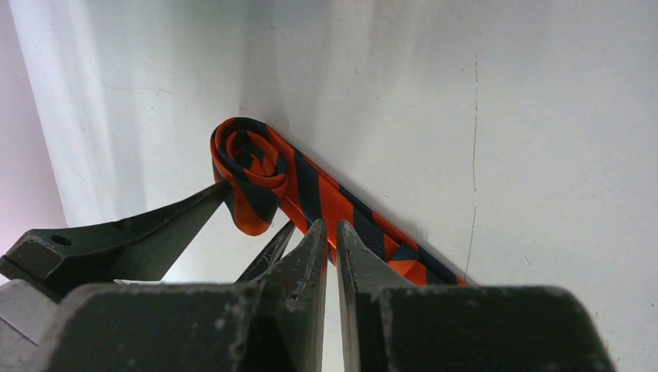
Operator: Depth difference? the spot at pixel (58, 119) vs. the spot at pixel (94, 248). Tell me briefly.
Robot: Something like 34.6 cm.
Operator: What's the camera depth reading for the spot at pixel (237, 93)? Tell me briefly.
Robot: 25.3 cm or so.
Operator: Straight-line distance, the spot at pixel (94, 248) to the spot at pixel (58, 119)? Tell me briefly.
Robot: Around 47.7 cm, point to point.
